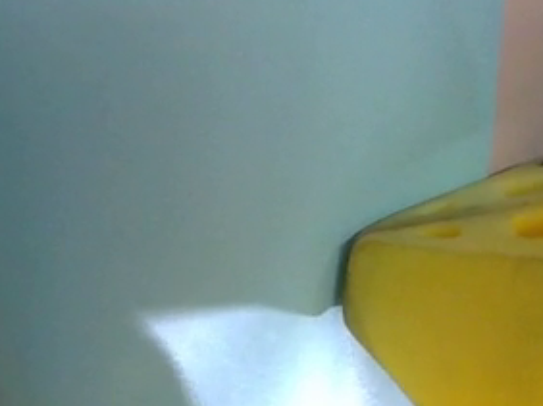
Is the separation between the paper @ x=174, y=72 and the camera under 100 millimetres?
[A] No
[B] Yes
B
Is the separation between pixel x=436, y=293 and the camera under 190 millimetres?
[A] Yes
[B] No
A
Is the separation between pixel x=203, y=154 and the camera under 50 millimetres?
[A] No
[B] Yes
A
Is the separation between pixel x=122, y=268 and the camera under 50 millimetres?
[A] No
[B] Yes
A
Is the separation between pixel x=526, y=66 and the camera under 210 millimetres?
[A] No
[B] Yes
B
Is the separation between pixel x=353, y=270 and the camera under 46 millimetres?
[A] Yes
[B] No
B
